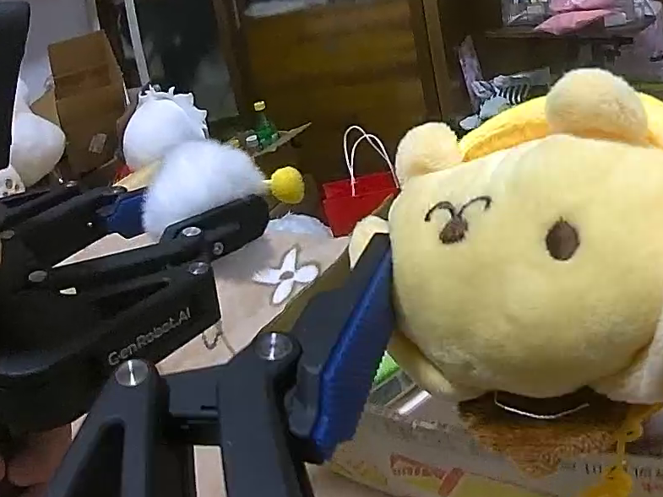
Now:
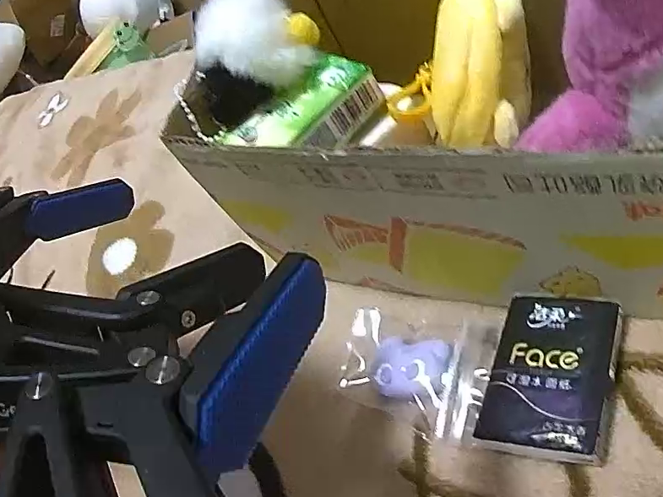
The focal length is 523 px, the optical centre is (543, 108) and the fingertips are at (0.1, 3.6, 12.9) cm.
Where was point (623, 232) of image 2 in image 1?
out of view
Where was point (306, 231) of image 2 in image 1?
[370, 457]
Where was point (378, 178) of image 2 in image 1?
[453, 444]
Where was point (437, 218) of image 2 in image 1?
[492, 474]
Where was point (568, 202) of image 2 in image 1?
[599, 477]
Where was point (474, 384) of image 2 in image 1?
out of view
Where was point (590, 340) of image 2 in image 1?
out of view
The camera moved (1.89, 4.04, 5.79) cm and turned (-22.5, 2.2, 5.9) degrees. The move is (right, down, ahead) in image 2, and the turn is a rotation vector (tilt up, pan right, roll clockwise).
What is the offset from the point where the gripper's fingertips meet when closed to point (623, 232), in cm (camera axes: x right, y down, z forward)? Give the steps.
In image 1: out of view, so can't triangulate
Depth ≈ 15.8 cm
Right of the camera ≈ 2.5 cm
Down from the camera ≈ 3.9 cm
Offset = (right, down, depth) − fingertips = (2.5, 3.9, 15.8) − (0.1, 3.6, 12.9) = (2.4, 0.3, 2.9) cm
Would closing now pinch that exact spot? no
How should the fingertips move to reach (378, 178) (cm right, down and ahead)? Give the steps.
In image 1: (453, 444)
Lens distortion: large, but it mostly cancels out here
Corrected for the turn = (453, 444) rotated by (22.5, -2.2, -5.9) degrees = (467, 211)
Parallax in x = 467 − 378 = 89 px
Pixels from centre = 467 − 543 = -76 px
Depth = (focal length × move right − pixels from centre × move ahead) ÷ parallax = (523 × 1.89 − (-76) × 5.79) ÷ 89 = (988.47 − (-440.04)) ÷ 89 = 1428.51 ÷ 89 = 16.1 cm
Right of the camera ≈ -5.3 cm
Down from the camera ≈ 2.3 cm
Offset = (right, down, depth) − fingertips = (-5.3, 2.3, 16.1) − (0.1, 3.6, 12.9) = (-5.4, -1.3, 3.2) cm
Would closing now pinch that exact spot? no
